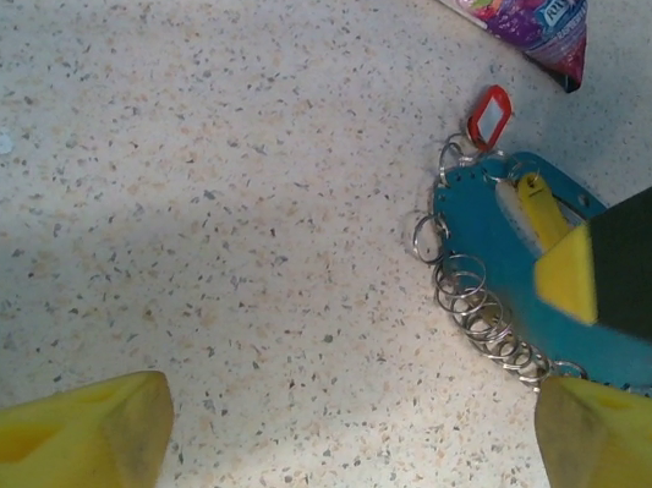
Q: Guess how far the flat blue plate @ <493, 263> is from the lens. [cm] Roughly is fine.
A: 23 cm
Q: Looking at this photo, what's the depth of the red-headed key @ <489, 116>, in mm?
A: 264 mm
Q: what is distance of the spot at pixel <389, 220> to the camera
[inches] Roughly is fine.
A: 9 in
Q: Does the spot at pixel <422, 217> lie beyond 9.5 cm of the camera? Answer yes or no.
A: yes
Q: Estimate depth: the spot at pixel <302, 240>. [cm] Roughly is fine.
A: 20 cm
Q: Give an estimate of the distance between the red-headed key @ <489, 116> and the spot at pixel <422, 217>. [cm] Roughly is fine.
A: 8 cm
